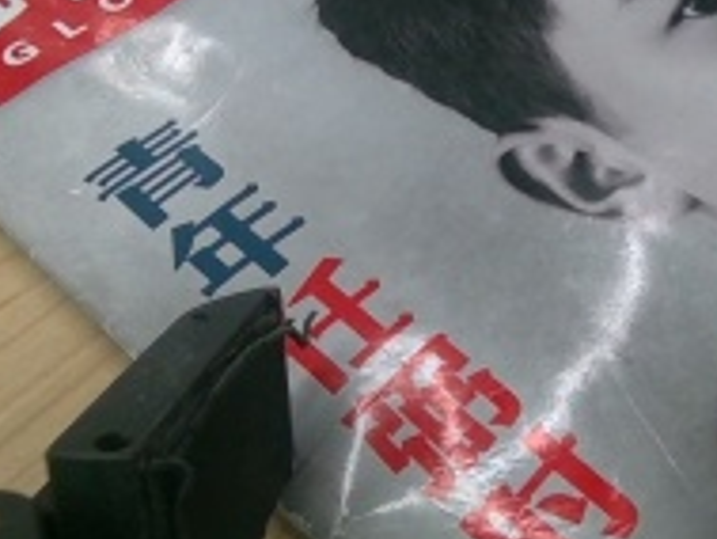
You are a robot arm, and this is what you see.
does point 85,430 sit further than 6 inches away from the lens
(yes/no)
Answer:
no
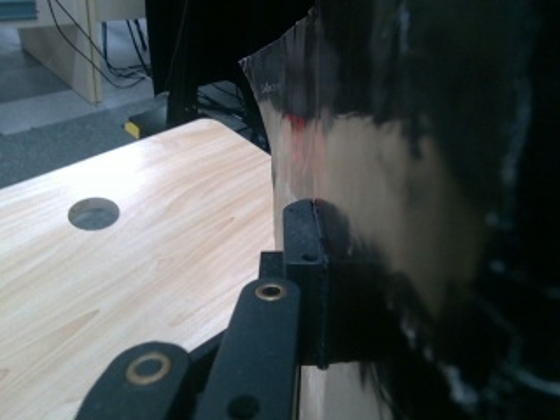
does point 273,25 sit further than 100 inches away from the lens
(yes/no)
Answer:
no
